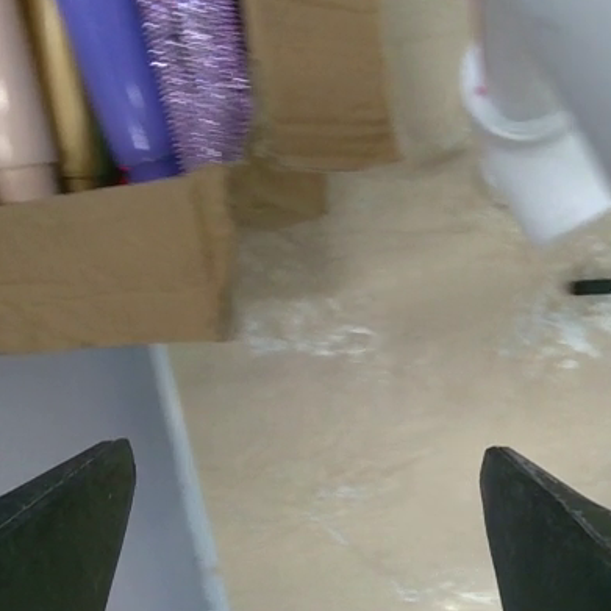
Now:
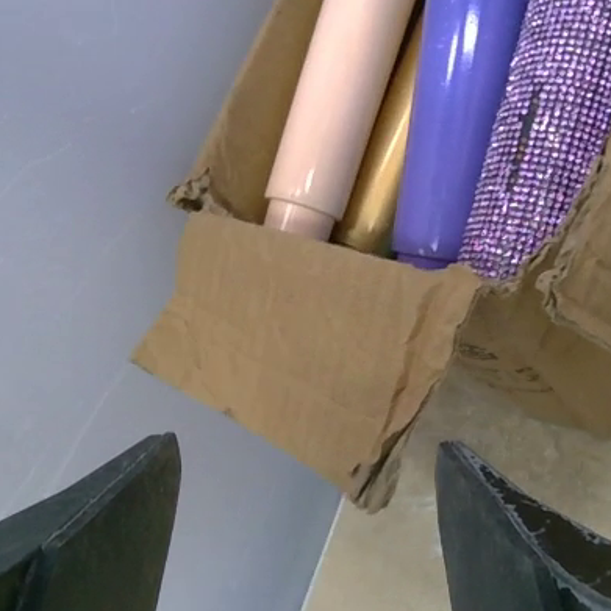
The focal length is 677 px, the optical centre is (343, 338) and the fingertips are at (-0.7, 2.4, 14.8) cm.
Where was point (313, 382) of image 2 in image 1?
[139, 288]
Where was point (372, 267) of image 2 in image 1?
[143, 192]
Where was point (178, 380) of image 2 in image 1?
[30, 346]
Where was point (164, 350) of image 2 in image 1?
[1, 332]
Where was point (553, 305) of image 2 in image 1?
[275, 162]
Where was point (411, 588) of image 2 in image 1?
[252, 385]
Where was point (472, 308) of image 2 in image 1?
[228, 188]
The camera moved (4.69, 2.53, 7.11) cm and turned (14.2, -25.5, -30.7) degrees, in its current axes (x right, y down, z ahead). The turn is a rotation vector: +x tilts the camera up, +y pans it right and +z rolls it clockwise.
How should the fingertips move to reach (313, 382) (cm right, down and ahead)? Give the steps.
In image 1: (139, 288)
Lens distortion: small
Corrected for the turn = (139, 288) rotated by (-14.2, 25.5, 30.7) degrees = (442, 435)
Shift in x = 442 - 313 = 129 px
Pixels from centre = 442 - 343 = 99 px
Depth = (focal length · move right - pixels from centre · move ahead) / shift = (677 · 4.69 - 99 · 7.11) / 129 = (3175.13 - 703.89) / 129 = 2471.24 / 129 = 19.2 cm
Right of the camera = (x - centre x) · depth / focal length = (313 - 343) · 19.2 / 677 = -0.9 cm
Down from the camera = (y - centre y) · depth / focal length = (382 - 338) · 19.2 / 677 = 1.2 cm
From the fingertips = (right, down, depth) - fingertips = (-0.9, 1.2, 19.2) - (-0.7, 2.4, 14.8) = (-0.2, -1.2, 4.4) cm
If I closed now, would that point be between the fingertips? no
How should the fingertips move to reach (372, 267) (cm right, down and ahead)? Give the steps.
In image 1: (143, 192)
Lens distortion: small
Corrected for the turn = (143, 192) rotated by (-14.2, 25.5, 30.7) degrees = (494, 358)
Shift in x = 494 - 372 = 122 px
Pixels from centre = 494 - 343 = 151 px
Depth = (focal length · move right - pixels from centre · move ahead) / shift = (677 · 4.69 - 151 · 7.11) / 122 = (3175.13 - 1073.61) / 122 = 2101.52 / 122 = 17.2 cm
Right of the camera = (x - centre x) · depth / focal length = (372 - 343) · 17.2 / 677 = 0.7 cm
Down from the camera = (y - centre y) · depth / focal length = (267 - 338) · 17.2 / 677 = -1.8 cm
From the fingertips = (right, down, depth) - fingertips = (0.7, -1.8, 17.2) - (-0.7, 2.4, 14.8) = (1.4, -4.2, 2.4) cm
If I closed now, would that point be between the fingertips? no
